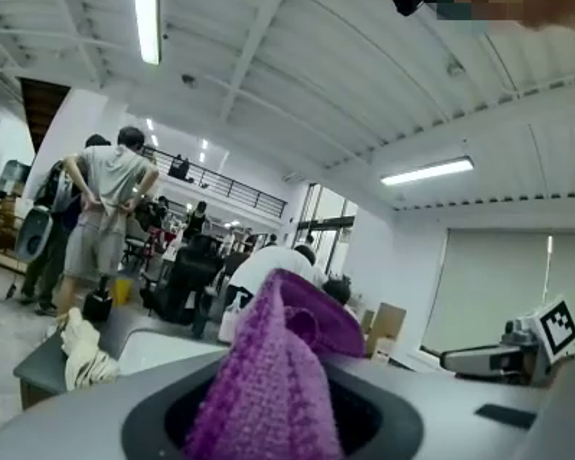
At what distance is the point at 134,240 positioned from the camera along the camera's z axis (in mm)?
2918

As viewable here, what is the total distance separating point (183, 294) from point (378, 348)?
3.173m

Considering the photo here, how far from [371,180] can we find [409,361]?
311.8cm

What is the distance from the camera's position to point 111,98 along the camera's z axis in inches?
88.22

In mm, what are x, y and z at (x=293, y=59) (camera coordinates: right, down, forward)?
(88, -1590, 1767)

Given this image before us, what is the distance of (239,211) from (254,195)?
1.831ft

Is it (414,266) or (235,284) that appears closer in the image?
(235,284)

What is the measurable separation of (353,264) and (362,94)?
3732 mm

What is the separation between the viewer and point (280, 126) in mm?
2886

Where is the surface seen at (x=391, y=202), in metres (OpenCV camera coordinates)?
(2.080, -0.557, 4.215)

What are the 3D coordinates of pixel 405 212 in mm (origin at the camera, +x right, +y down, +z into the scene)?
(2435, -370, 4277)

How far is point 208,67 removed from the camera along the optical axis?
2.011m

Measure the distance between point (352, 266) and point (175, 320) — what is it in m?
4.142

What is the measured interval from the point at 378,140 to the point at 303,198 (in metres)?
3.223

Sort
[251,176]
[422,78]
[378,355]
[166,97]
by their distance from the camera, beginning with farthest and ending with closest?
[251,176], [378,355], [166,97], [422,78]

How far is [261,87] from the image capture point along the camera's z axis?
2.220 m

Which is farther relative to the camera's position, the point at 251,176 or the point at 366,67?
the point at 251,176

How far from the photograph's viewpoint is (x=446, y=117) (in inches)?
71.71

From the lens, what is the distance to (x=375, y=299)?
416.9 cm

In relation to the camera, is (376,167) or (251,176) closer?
(376,167)

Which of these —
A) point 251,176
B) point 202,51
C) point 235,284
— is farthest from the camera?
point 251,176

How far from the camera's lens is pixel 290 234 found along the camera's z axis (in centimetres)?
570.9

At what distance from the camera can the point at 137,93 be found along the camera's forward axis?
2387 millimetres
